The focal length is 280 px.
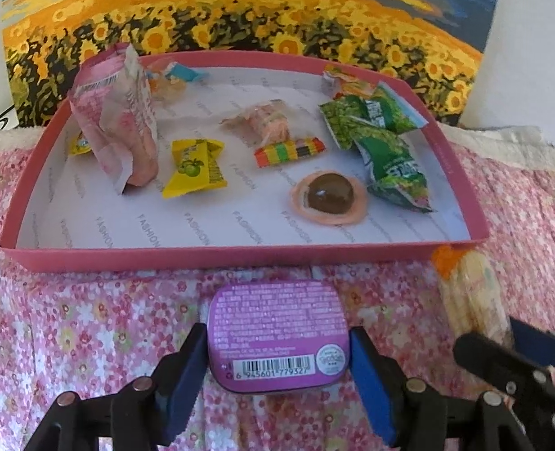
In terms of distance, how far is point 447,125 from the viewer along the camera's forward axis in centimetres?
24.9

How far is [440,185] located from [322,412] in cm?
17.6

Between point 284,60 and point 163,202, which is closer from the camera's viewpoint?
point 163,202

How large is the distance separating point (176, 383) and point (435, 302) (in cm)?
14.6

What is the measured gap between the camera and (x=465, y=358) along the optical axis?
3.78 inches

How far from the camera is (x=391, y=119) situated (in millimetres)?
165

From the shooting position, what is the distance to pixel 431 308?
0.460 ft

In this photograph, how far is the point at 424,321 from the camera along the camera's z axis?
0.445 feet

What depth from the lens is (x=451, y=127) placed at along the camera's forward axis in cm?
24.8

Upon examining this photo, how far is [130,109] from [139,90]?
0.023 metres

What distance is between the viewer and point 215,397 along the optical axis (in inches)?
3.94

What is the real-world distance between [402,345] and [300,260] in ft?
0.244

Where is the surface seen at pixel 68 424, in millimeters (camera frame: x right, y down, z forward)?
(-58, 52, 43)

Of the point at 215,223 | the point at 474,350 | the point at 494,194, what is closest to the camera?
the point at 474,350

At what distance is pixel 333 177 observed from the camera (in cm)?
15.4

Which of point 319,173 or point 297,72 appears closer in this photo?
point 319,173

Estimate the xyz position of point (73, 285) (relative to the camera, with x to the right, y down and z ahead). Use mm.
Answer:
(-106, 28, 112)

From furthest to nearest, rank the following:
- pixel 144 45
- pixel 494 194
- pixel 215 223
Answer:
pixel 494 194 → pixel 144 45 → pixel 215 223

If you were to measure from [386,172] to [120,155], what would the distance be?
147 mm

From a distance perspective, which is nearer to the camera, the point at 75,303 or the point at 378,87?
the point at 75,303

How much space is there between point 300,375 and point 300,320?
22mm

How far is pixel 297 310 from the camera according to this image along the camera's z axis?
0.108 meters

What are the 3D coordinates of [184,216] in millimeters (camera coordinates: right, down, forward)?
(-49, -5, 141)
